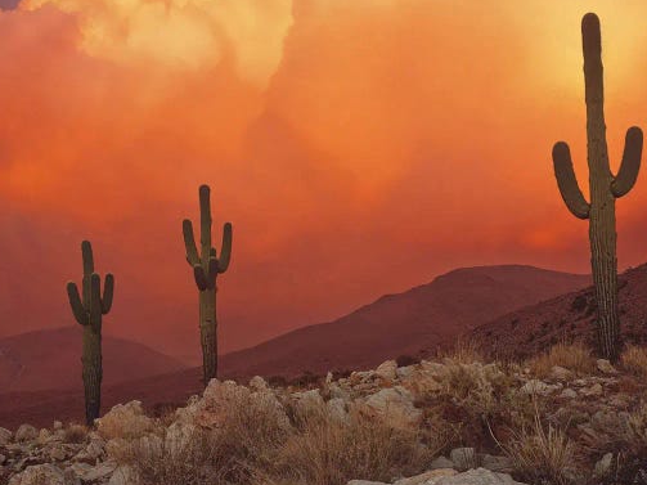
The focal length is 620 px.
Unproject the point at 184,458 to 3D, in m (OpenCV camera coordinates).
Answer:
(-1.55, 2.43, 6.99)

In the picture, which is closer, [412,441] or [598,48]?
[412,441]

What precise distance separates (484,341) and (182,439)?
3519 cm

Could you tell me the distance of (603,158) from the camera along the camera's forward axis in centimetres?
1628

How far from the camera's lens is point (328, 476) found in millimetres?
5818

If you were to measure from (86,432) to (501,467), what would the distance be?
12.6m

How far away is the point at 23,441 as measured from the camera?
15.7 meters

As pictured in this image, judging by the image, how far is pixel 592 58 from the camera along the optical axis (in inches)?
672

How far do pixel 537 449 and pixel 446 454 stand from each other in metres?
1.40

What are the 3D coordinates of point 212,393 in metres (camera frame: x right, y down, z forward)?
(-1.64, 2.25, 9.31)

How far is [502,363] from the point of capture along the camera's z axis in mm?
10762

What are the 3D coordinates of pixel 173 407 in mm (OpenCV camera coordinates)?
(-5097, 5616, 21284)

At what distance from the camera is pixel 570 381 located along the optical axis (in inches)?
384

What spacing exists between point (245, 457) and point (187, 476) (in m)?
1.18

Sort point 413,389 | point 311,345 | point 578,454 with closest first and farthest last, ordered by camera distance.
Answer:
1. point 578,454
2. point 413,389
3. point 311,345

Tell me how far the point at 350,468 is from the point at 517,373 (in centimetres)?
506

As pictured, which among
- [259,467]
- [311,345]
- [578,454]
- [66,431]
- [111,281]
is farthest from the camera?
[311,345]

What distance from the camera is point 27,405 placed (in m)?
43.5

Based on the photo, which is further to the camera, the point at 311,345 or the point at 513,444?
the point at 311,345

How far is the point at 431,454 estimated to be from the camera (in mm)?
6301

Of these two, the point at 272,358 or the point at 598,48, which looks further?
the point at 272,358

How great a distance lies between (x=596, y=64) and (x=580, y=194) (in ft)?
12.3

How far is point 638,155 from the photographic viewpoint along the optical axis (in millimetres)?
16289
